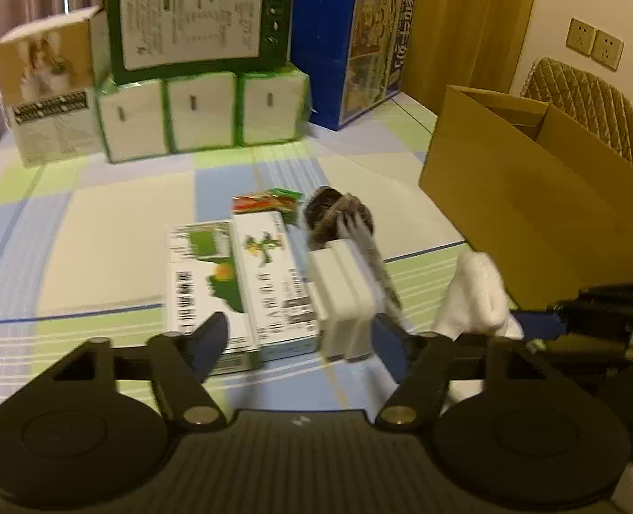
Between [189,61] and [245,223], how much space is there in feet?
0.670

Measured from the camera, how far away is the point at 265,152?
1.305 ft

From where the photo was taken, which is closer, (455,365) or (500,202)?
(455,365)

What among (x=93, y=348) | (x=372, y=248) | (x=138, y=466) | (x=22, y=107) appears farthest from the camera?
(x=22, y=107)

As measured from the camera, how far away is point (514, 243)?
0.867ft

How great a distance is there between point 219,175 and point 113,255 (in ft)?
0.487

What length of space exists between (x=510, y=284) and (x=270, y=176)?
272 mm

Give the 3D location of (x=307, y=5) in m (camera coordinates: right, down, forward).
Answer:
(-0.008, -0.327, 0.353)

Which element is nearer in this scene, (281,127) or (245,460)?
(245,460)

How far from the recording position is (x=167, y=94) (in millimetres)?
315

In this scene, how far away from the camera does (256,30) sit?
305 millimetres

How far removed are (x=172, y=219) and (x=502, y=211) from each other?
30.5 centimetres

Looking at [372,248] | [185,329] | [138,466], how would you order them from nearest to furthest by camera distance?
[138,466]
[185,329]
[372,248]

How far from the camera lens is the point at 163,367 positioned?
7.9 centimetres

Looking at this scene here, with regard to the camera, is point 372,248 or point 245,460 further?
point 372,248

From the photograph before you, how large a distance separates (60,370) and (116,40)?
345 mm

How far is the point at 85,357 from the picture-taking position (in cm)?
7.6

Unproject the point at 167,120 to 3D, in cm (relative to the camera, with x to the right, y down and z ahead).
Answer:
(-17.0, -15.5, 33.8)

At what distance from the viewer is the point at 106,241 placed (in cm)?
26.5

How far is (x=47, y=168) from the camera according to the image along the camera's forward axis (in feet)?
1.063

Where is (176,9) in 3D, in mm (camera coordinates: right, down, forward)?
(-141, -251, 254)

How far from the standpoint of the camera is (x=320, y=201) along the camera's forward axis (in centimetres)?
26.8

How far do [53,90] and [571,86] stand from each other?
1034mm
